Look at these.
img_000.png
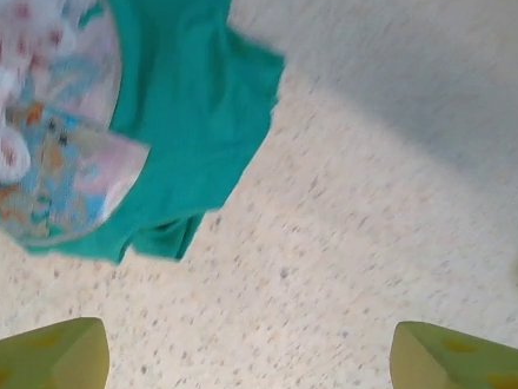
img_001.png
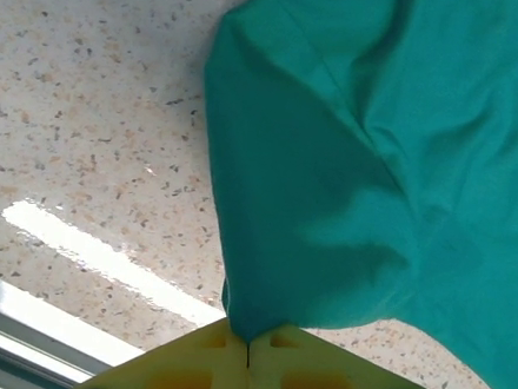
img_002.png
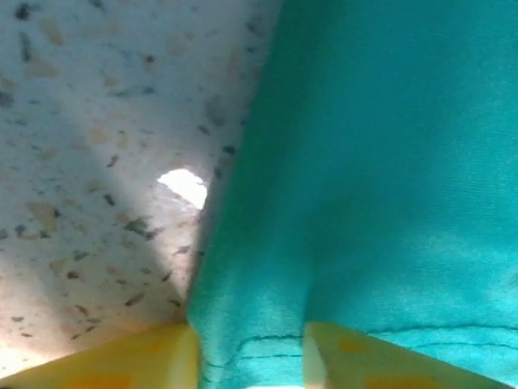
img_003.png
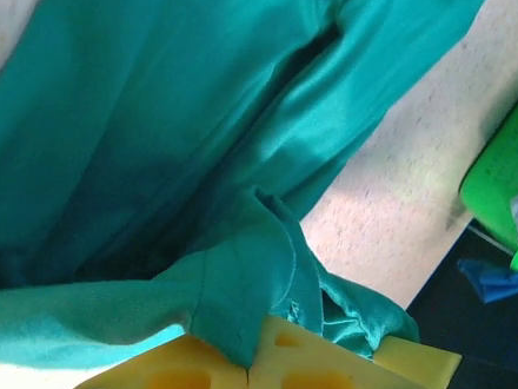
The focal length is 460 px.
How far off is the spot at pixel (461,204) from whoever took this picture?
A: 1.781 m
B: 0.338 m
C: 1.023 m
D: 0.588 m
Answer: D
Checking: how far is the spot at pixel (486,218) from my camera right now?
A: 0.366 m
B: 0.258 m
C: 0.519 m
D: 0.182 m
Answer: C
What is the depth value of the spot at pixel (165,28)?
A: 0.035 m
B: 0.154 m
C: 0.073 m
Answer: B
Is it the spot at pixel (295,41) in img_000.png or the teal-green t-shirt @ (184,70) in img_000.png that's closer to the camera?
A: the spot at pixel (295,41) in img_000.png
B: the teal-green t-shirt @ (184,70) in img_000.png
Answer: B
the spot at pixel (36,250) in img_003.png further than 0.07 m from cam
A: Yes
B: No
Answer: A
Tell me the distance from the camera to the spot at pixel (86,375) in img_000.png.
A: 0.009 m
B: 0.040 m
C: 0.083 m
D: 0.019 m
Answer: C
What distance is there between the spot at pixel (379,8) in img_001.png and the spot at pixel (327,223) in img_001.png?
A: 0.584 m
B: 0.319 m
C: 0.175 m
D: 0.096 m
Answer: D
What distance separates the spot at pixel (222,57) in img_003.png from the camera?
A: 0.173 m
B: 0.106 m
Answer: A
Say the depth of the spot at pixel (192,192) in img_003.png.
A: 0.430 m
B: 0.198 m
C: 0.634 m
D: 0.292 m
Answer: B
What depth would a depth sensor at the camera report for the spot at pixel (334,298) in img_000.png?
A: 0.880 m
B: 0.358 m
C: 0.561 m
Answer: B
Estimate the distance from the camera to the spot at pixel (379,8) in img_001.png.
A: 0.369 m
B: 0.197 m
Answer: B
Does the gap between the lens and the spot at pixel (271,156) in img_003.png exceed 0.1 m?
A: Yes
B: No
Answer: A
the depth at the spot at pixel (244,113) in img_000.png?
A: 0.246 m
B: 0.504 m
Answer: A
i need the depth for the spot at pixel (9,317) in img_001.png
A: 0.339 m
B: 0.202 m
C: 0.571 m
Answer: B
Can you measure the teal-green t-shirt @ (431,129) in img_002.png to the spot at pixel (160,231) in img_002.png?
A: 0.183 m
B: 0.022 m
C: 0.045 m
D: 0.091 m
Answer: C
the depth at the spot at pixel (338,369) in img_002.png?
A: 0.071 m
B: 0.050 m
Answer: A
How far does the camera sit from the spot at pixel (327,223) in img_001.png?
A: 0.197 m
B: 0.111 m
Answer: A
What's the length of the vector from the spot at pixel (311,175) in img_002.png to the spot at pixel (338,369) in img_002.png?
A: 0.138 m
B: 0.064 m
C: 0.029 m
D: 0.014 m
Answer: C
